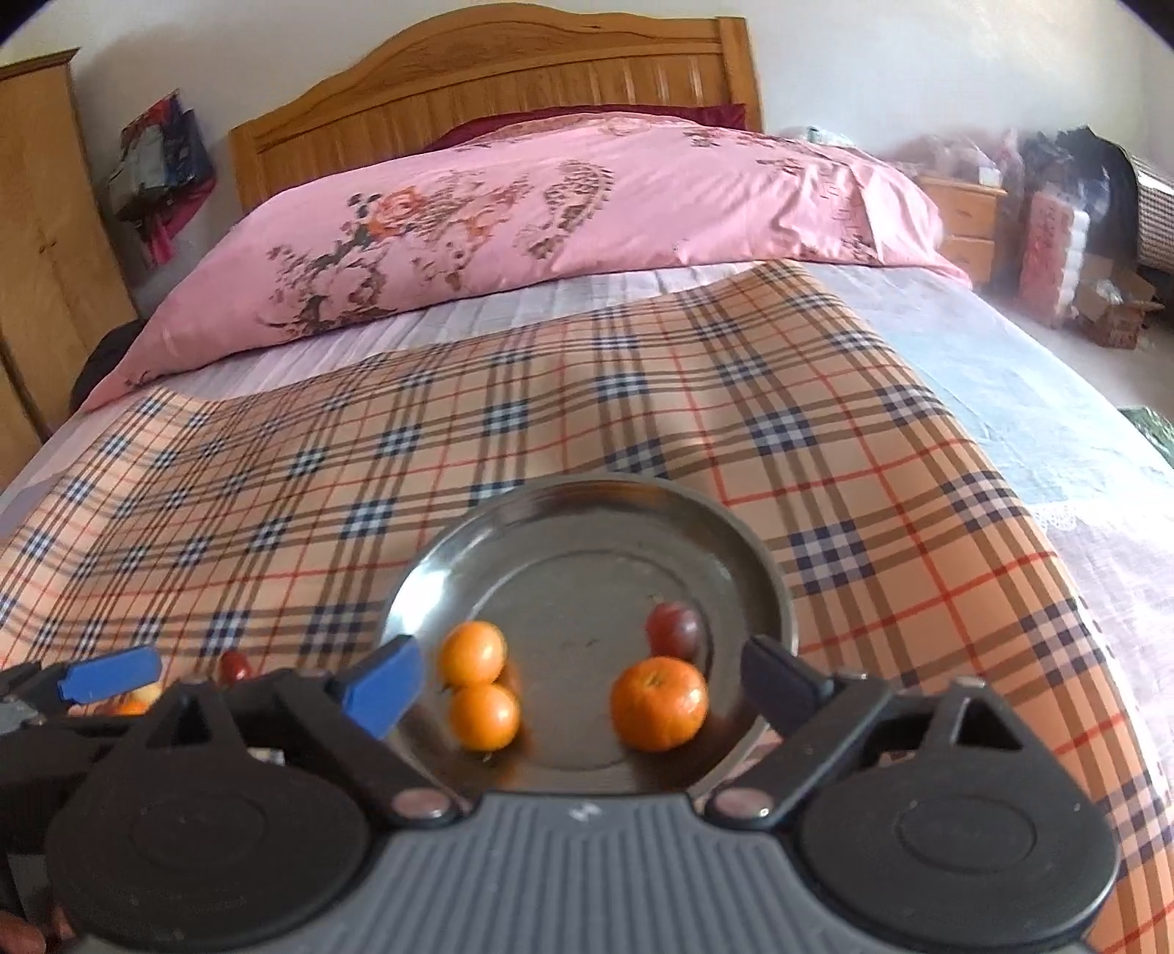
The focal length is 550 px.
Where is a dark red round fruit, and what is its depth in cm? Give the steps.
Location: (674, 627)
Endpoints: (645, 625), (702, 634)
Size in the image = sqrt((702 - 645)^2 + (634 - 625)^2) = 58 px
Actual size ≈ 2.8 cm
Distance from the camera = focal length * actual size / size in the image = 550 * 2.8 / 58 = 26.6 cm
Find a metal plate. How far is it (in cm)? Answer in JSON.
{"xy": [564, 561], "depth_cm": 32.3}
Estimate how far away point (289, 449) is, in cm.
49.4
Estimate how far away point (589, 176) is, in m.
0.759
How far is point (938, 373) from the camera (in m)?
0.458
